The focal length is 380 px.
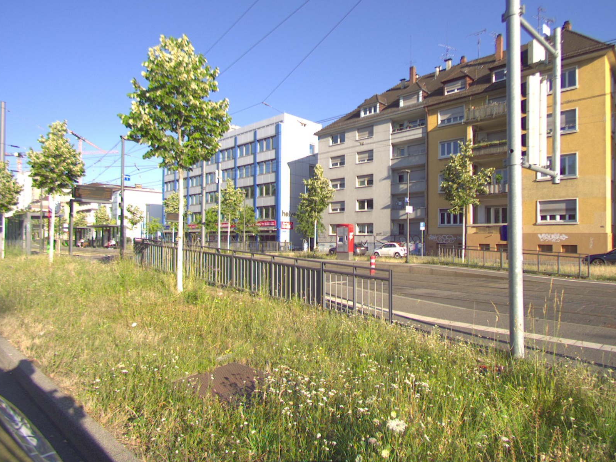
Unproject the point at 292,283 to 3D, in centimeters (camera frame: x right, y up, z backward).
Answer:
(-30, -99, -747)

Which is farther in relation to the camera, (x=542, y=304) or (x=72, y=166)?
(x=72, y=166)

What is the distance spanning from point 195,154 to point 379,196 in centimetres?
3653

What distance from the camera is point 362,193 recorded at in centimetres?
4454

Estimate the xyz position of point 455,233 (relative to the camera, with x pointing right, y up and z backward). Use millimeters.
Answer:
(14318, -243, -36706)

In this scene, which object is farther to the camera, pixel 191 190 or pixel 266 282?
pixel 191 190

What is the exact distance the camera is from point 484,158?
3246 cm

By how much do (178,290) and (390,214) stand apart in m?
36.1

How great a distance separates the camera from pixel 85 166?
15706 mm

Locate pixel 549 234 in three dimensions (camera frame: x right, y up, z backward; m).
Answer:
(18.59, -0.27, -28.86)

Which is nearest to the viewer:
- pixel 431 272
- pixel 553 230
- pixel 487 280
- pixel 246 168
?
pixel 487 280

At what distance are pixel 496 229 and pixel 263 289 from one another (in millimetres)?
29343

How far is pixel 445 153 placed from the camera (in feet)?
124

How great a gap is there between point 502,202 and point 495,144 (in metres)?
5.22

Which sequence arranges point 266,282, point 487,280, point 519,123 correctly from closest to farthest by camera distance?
point 519,123, point 266,282, point 487,280

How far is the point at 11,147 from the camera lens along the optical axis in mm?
25436

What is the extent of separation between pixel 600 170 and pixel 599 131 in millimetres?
2710

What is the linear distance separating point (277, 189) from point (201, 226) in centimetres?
1305

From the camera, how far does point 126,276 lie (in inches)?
383

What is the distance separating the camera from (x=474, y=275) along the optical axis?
1409cm

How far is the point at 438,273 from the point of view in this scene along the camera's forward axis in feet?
49.4

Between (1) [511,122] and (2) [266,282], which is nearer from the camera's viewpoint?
(1) [511,122]

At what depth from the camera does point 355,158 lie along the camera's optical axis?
45368mm
